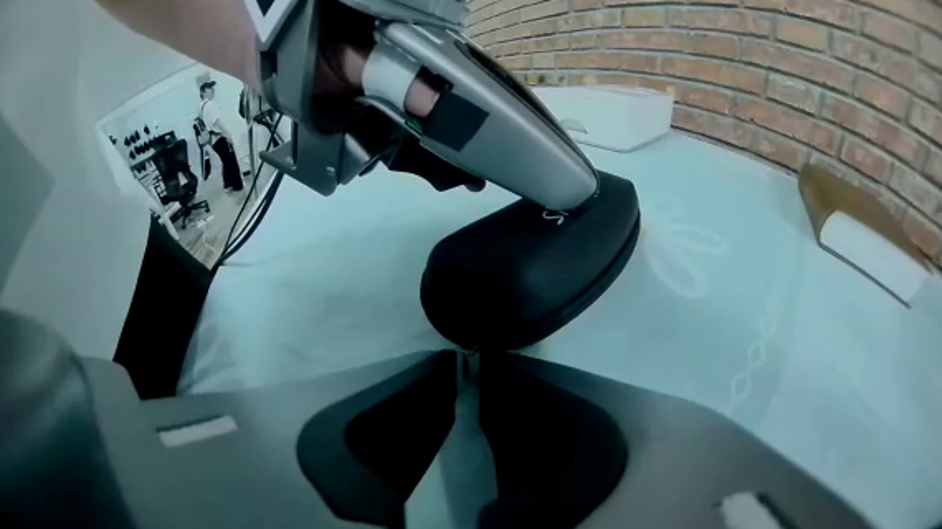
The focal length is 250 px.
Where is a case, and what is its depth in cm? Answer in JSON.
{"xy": [531, 258], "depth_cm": 9.9}
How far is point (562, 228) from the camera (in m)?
0.109
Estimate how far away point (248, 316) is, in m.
0.144
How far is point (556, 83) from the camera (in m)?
0.750
